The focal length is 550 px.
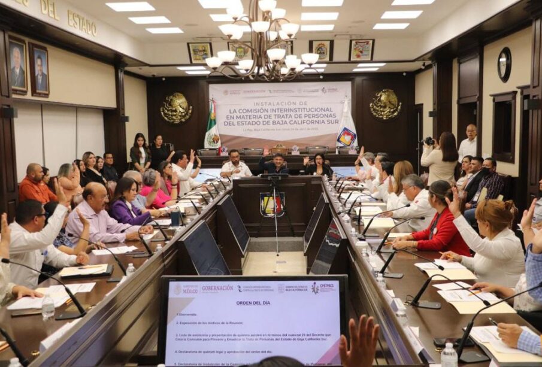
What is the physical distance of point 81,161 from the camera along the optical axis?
27.1 ft

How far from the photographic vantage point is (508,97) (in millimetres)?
7543

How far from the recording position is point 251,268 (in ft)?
19.7

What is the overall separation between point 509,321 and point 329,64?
33.5 feet

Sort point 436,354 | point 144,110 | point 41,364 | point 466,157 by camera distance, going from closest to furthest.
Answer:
point 41,364 < point 436,354 < point 466,157 < point 144,110

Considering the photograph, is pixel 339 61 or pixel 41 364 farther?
pixel 339 61

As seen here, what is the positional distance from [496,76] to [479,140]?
1.12 m

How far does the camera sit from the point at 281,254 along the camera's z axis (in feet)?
21.8

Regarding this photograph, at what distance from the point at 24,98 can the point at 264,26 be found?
330 centimetres

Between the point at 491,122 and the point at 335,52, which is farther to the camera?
the point at 335,52

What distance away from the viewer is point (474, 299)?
8.41 feet

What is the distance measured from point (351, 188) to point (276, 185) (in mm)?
1102

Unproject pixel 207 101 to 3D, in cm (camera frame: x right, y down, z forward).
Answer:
(-160, -207, 1377)

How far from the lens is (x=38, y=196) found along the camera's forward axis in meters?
6.56

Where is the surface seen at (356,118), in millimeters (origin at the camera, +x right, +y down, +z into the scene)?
(2138, -1626, 13711)

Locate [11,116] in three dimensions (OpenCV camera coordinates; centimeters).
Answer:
(-299, -77, 627)

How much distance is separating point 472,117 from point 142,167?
250 inches

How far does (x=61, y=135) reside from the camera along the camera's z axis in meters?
8.69

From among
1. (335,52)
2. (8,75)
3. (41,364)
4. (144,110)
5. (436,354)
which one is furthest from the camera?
(144,110)

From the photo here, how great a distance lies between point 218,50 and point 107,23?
2692 millimetres

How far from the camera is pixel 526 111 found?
7.02 meters

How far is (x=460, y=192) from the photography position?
275 inches
